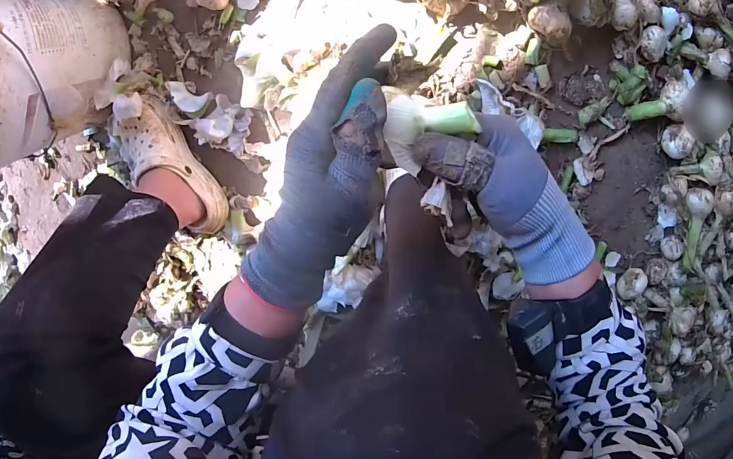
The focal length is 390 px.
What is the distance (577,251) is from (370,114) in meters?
0.184

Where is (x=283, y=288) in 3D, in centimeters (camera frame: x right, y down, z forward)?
(-5.3, 3.8, 24.7)

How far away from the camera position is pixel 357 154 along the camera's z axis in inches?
8.46

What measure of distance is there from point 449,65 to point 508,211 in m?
0.325

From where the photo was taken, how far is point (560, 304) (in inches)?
10.96

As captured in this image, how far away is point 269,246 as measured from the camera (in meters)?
0.250

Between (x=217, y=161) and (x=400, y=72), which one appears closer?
(x=400, y=72)

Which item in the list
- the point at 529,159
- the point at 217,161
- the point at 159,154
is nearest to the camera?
the point at 529,159

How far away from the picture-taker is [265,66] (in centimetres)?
50.5

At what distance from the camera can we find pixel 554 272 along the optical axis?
0.273 metres

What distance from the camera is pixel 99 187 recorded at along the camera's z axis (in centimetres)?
44.2

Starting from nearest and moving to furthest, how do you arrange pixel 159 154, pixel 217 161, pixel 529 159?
pixel 529 159, pixel 159 154, pixel 217 161

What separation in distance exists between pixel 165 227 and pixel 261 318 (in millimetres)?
319

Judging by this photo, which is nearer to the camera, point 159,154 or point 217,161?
point 159,154

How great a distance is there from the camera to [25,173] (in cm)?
69.0

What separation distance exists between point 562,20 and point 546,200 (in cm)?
30.1

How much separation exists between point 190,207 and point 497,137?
473mm

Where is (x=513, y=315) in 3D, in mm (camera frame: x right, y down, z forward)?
(111, 66, 276)

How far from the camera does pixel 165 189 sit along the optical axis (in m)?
0.528

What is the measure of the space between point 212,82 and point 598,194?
62.7cm

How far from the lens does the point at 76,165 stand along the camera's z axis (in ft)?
2.180

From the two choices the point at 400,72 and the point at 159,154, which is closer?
the point at 400,72

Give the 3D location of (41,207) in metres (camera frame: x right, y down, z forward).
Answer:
(-0.797, -0.028, 0.720)
